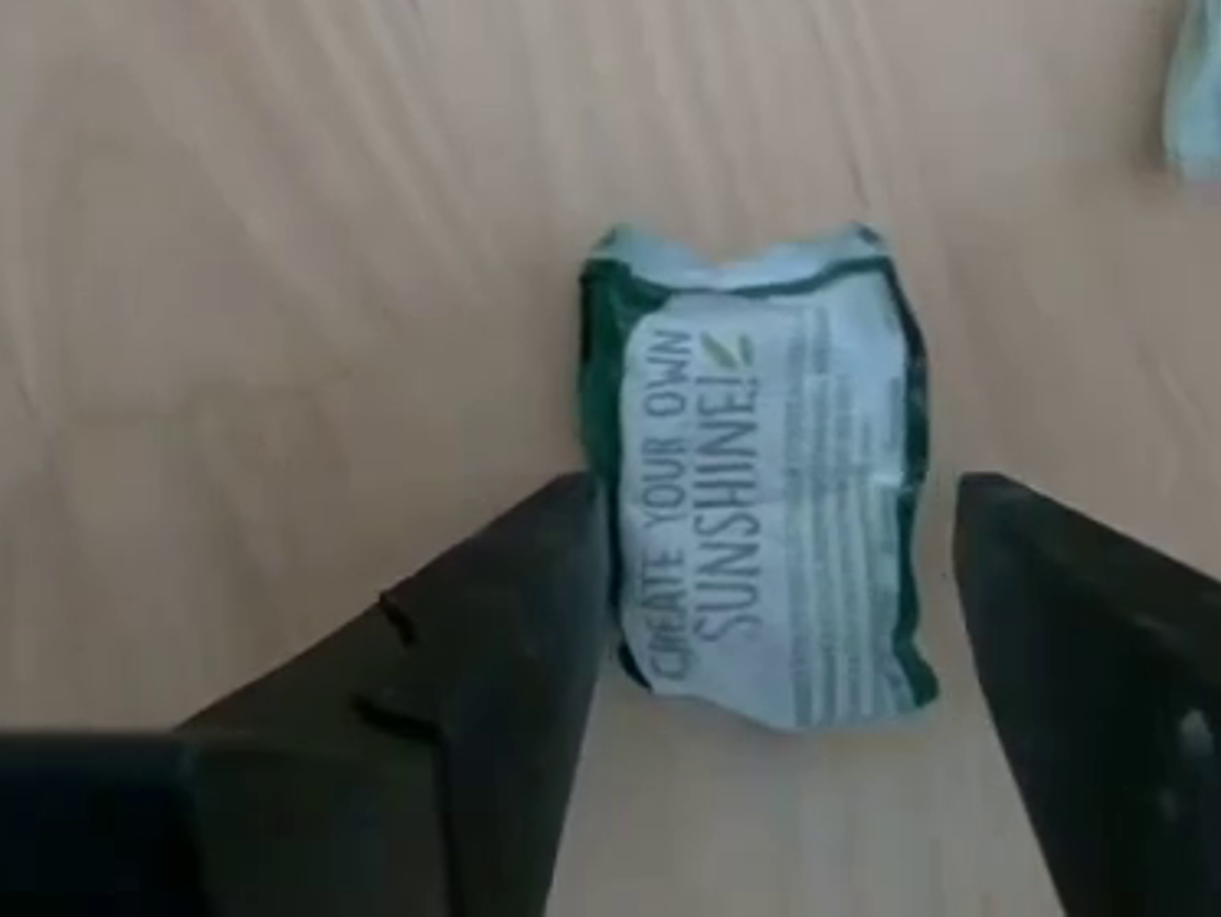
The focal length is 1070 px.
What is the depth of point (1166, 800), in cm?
6.9
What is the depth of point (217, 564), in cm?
9.3
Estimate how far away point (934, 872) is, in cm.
10.6
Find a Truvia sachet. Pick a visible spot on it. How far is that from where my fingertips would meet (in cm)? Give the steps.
Where the fingertips would meet: pixel (773, 516), depth ≈ 10.9 cm
Truvia sachet: pixel (754, 355), depth ≈ 9.6 cm
Ahead = object depth - fingertip depth = 9.6 - 10.9 = -1.3 cm
Right of the fingertips ≈ -0.3 cm
Down from the fingertips ≈ -1.7 cm
Total distance = √(ahead² + right² + down²) = √((-1.3)² + (-0.3)² + (-1.7)²) = 2.2 cm
